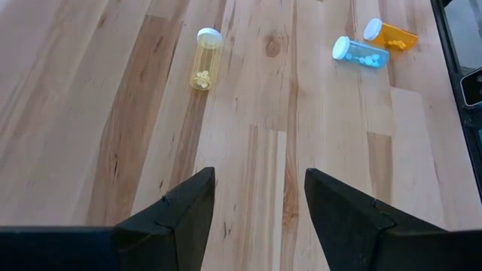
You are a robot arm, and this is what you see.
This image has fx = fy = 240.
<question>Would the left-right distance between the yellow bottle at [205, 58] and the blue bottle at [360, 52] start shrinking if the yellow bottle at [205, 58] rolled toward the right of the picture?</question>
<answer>Yes.</answer>
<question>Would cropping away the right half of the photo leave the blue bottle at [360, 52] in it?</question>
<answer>No.</answer>
